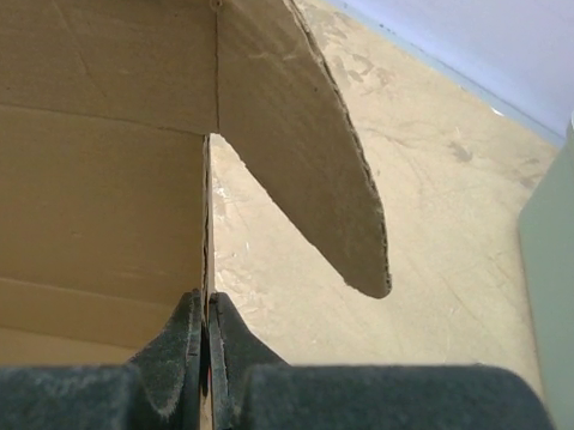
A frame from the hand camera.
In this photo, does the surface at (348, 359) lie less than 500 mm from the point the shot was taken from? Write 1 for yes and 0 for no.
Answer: 1
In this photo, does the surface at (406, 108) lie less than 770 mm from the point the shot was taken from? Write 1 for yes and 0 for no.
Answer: 1
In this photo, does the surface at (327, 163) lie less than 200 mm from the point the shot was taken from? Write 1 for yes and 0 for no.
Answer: 1
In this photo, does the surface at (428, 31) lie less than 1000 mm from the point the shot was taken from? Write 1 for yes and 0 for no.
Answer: 1
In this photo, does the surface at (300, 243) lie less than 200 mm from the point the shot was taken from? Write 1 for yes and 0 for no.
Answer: 0
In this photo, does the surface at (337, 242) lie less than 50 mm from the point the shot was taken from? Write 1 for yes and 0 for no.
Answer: 0
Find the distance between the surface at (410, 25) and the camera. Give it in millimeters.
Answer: 549 mm
